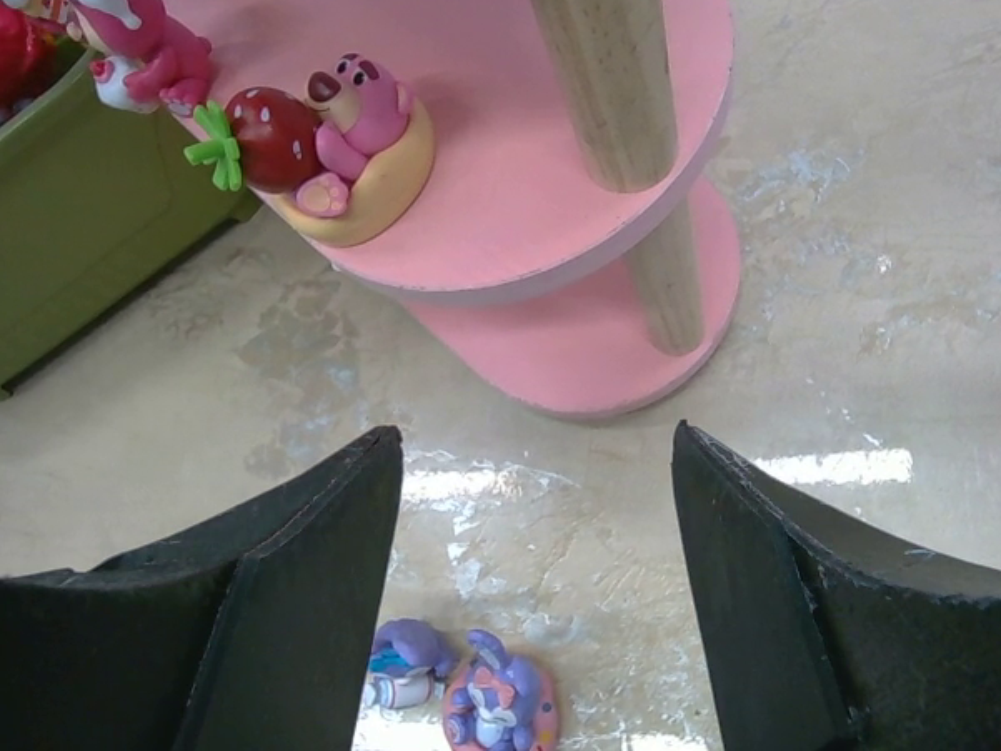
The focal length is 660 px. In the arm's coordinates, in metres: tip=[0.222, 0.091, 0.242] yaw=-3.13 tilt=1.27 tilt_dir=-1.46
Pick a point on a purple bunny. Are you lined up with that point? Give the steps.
Purple bunny: pixel (498, 701)
Where the gripper would land if it went straight down: (659, 547)
Offset right in the image ~ -0.073 m
Offset up in the image ~ -0.073 m
Image right, in the arm's axes = (cos(yaw), sin(yaw)) = (cos(-3.13), sin(-3.13)) = (-1.000, -0.012)
Image up, in the arm's axes = (-sin(yaw), cos(yaw)) = (0.012, -1.000)
Move = offset right * image right + offset up * image up = -0.073 * (-1.000, -0.012) + (-0.073) * (0.012, -1.000) = (0.072, 0.074) m
New position = tip + move = (0.222, 0.091) + (0.072, 0.074) = (0.294, 0.165) m
Distance to move = sqrt(0.072**2 + 0.074**2) = 0.103 m
Lined up (within 0.02 m)? 0.103 >= 0.02, so no
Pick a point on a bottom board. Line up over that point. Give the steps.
Bottom board: pixel (572, 352)
Where the gripper would land if it went straight down: (659, 547)
Offset right in the image ~ -0.039 m
Offset up in the image ~ 0.104 m
Image right, in the arm's axes = (cos(yaw), sin(yaw)) = (cos(-3.13), sin(-3.13)) = (-1.000, -0.012)
Image up, in the arm's axes = (-sin(yaw), cos(yaw)) = (0.012, -1.000)
Move = offset right * image right + offset up * image up = -0.039 * (-1.000, -0.012) + 0.104 * (0.012, -1.000) = (0.040, -0.104) m
New position = tip + move = (0.222, 0.091) + (0.040, -0.104) = (0.262, -0.013) m
Distance to move = sqrt(0.040**2 + (-0.104)**2) = 0.111 m
Lined up before moving (within 0.02 m)? 0.111 >= 0.02, so no
